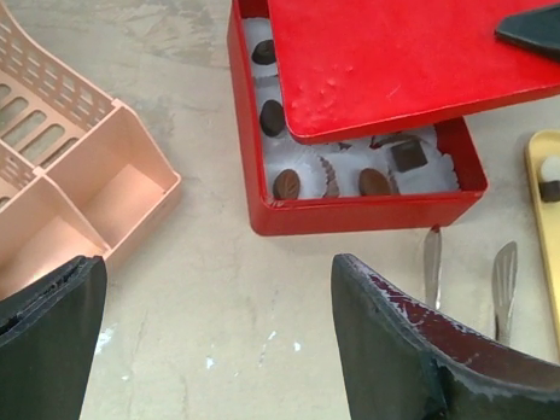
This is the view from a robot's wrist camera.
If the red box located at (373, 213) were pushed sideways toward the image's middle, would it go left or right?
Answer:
Left
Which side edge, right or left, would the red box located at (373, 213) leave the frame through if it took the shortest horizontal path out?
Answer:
Right
